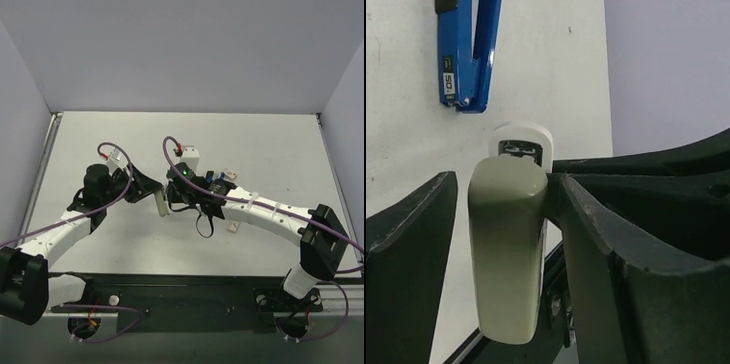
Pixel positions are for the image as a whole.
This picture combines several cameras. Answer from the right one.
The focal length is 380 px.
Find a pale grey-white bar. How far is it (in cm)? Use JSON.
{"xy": [507, 271], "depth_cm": 15.0}
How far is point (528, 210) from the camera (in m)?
0.134
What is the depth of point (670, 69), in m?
0.746
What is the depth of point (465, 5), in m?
0.336
